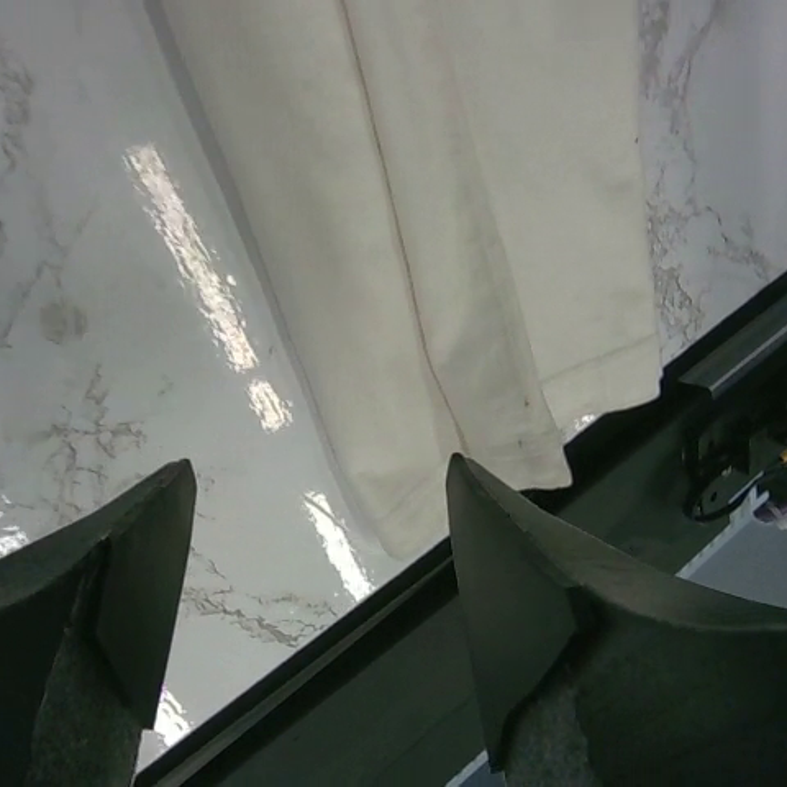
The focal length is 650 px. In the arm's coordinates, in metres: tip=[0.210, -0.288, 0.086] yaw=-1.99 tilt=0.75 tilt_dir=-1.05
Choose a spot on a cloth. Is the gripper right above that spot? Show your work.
Cloth: at (433, 154)
Where the gripper would land: (207, 392)
Offset right in the picture ≈ 0.085 m
Offset up in the picture ≈ 0.076 m
Picture right, in the arm's axes = (cos(yaw), sin(yaw)) = (cos(-1.99), sin(-1.99)) = (-0.407, -0.913)
Picture up, in the arm's axes = (-sin(yaw), cos(yaw)) = (0.913, -0.407)
Move = offset right · picture right + offset up · picture up = 0.085 · (-0.407, -0.913) + 0.076 · (0.913, -0.407) = (0.035, -0.109) m
New position = tip + move = (0.210, -0.288) + (0.035, -0.109) = (0.245, -0.397) m
Distance to move = √(0.035² + (-0.109)²) = 0.114 m
Lined up (within 0.02 m)? 0.114 ≥ 0.02, so no
